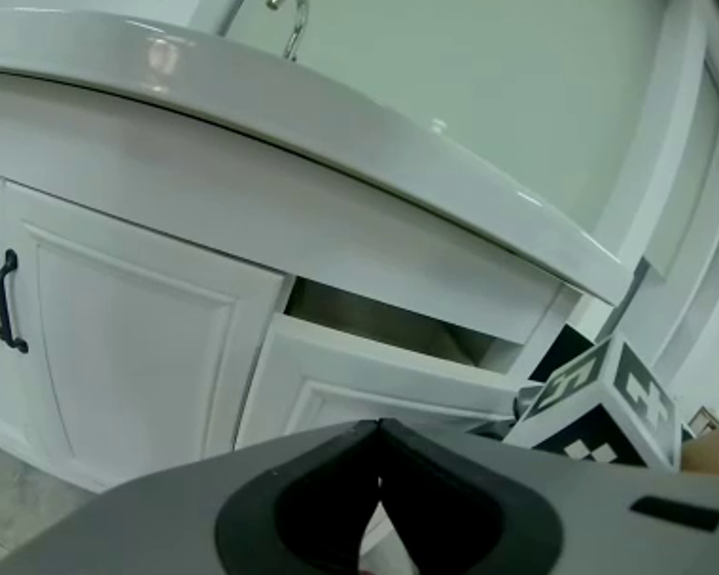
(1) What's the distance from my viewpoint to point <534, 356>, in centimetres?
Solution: The camera is 32.5 cm from point <534, 356>.
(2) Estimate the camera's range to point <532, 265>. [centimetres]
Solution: About 27.1 cm from the camera.
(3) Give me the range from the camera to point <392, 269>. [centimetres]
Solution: 25.0 cm, roughly.
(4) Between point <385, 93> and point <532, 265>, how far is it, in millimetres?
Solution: They're about 704 mm apart.
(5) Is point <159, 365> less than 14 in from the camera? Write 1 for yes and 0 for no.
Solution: 1
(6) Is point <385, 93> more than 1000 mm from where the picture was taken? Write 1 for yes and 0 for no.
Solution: 0
